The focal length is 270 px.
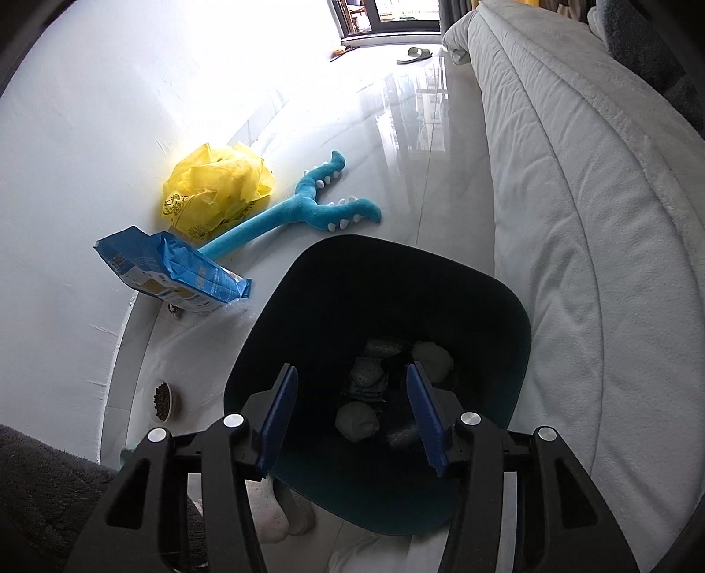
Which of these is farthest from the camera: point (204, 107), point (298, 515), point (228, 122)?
point (228, 122)

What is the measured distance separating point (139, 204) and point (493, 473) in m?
0.873

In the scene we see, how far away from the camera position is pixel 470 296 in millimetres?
208

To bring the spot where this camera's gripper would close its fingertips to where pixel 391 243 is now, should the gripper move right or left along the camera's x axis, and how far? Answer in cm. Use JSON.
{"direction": "right", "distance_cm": 3.2}

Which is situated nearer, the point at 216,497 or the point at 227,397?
the point at 216,497

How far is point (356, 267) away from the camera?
0.267 metres

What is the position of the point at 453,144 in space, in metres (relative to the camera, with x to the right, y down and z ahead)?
(0.289, -0.440, 0.651)

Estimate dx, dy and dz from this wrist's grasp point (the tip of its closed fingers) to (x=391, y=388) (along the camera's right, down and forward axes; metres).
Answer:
(0.062, 0.113, 0.296)

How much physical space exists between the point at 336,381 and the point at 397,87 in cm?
112.5

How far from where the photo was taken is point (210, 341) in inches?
22.66

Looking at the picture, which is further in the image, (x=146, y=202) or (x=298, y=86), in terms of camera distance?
(x=298, y=86)

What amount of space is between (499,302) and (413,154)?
0.623 m

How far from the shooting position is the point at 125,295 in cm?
57.8

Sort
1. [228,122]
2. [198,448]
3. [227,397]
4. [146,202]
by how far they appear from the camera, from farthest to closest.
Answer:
[228,122] > [146,202] > [227,397] > [198,448]

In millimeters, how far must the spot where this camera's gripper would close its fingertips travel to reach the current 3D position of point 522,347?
131

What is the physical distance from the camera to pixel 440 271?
21.4 centimetres

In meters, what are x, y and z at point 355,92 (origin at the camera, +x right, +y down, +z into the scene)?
(0.014, -0.872, 0.912)

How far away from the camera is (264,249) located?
647 mm

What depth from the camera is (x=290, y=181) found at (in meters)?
0.732

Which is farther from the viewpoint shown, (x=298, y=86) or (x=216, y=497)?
(x=298, y=86)

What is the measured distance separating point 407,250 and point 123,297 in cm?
78.5

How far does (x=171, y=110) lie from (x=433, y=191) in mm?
820

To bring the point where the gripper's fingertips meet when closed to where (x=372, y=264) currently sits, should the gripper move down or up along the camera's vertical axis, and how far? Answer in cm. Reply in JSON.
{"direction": "up", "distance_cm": 6.7}

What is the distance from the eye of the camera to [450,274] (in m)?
0.210

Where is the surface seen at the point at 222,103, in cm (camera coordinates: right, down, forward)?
(-47.3, -70.5, 71.5)

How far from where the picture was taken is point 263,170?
2.170 ft

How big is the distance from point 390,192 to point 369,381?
1.459ft
